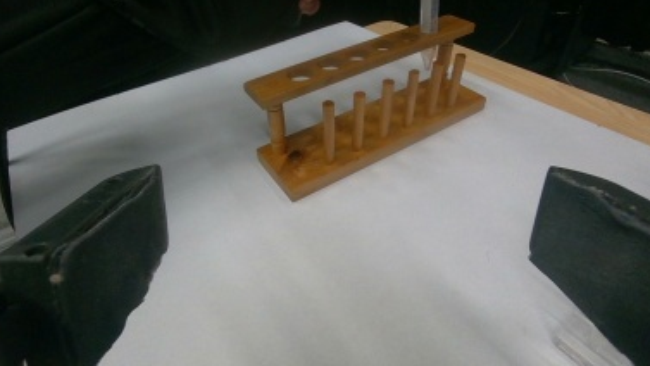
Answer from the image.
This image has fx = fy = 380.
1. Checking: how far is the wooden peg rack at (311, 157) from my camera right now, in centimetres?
33.6 centimetres.
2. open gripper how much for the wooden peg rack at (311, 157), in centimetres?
10.2 centimetres.
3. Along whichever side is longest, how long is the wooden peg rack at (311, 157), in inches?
7.6 inches.
